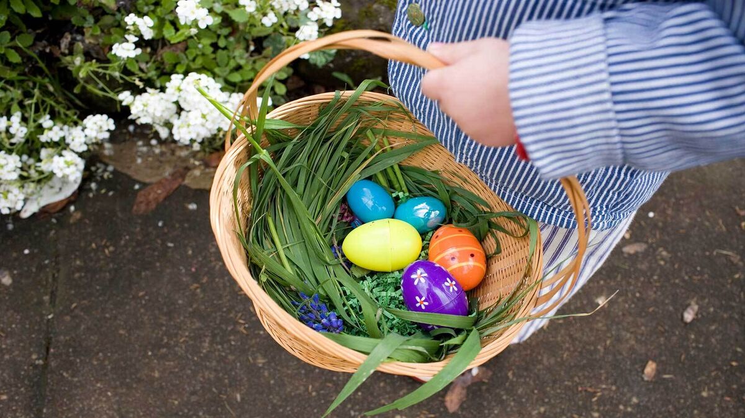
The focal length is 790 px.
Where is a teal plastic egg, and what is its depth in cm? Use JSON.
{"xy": [422, 213], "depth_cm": 64.0}
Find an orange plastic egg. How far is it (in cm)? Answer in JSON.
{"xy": [459, 255], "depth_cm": 60.9}
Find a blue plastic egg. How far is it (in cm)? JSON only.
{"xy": [369, 201], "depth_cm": 63.7}
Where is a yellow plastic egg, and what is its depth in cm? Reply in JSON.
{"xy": [383, 245], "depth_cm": 60.9}
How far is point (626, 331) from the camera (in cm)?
75.3
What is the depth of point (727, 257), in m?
0.789
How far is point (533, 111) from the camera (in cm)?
40.7
